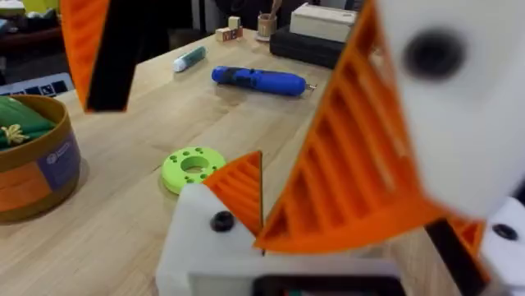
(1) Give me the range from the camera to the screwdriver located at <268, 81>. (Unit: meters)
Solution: roughly 0.624 meters
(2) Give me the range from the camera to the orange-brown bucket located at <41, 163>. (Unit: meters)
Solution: roughly 0.319 meters
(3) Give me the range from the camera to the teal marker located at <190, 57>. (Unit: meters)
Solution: roughly 0.737 meters
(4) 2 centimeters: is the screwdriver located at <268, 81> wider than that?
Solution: yes
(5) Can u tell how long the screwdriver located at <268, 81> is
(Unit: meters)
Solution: roughly 0.233 meters
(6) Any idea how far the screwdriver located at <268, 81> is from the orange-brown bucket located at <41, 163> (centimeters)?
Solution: roughly 42.5 centimeters
